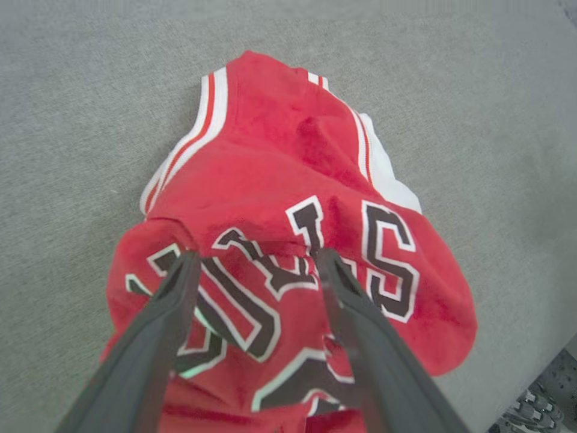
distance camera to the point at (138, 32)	199 millimeters
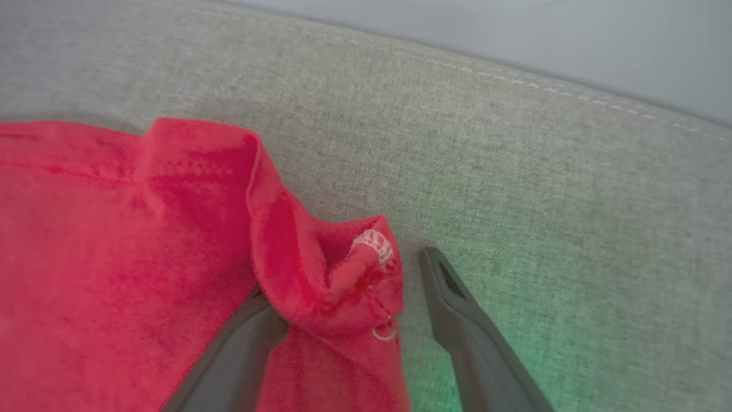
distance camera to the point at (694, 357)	103 millimeters
